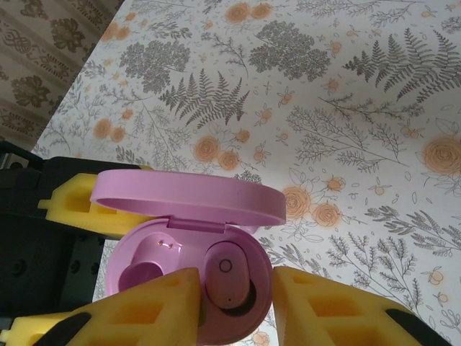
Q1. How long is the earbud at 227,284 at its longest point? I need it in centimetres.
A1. Somewhere around 2.1cm.

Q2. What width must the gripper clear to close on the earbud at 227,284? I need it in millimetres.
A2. 14mm or so.

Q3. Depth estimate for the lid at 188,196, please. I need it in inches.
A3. Maybe 2.7in.

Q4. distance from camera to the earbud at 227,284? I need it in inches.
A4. Maybe 3.6in.

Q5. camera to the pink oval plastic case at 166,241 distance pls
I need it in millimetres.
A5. Estimated at 103mm.

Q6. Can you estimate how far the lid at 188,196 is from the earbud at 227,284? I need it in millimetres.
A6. The distance is about 39mm.

